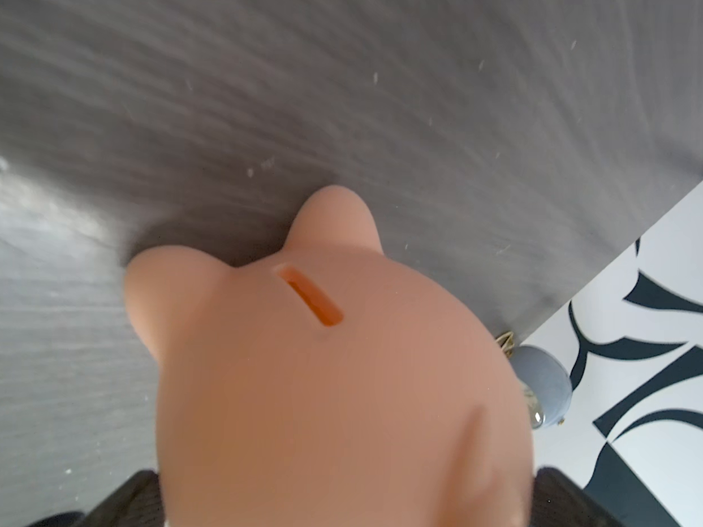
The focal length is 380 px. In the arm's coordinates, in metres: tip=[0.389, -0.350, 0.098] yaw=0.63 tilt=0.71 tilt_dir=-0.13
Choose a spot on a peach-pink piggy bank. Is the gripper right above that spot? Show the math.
Peach-pink piggy bank: pixel (346, 441)
Spot straight below the gripper: (224, 270)
Error right in the image ≈ 0.004 m
Error up in the image ≈ 0.028 m (as if seen from straight overhead; perspective puts the point's pixel below the landing spot)
Image right, in the arm's axes = (cos(yaw), sin(yaw)) = (cos(0.63), sin(0.63)) = (0.808, 0.589)
Image up, in the arm's axes = (-sin(yaw), cos(yaw)) = (-0.589, 0.808)
Move = error right × image right + error up × image up = 0.004 × (0.808, 0.589) + 0.028 × (-0.589, 0.808) = (-0.013, 0.025) m
New position = tip + move = (0.389, -0.350) + (-0.013, 0.025) = (0.376, -0.325) m
Distance to move = √((-0.013)² + 0.025²) = 0.028 m
Lined up (within 0.02 m)? 0.028 ≥ 0.02, so no
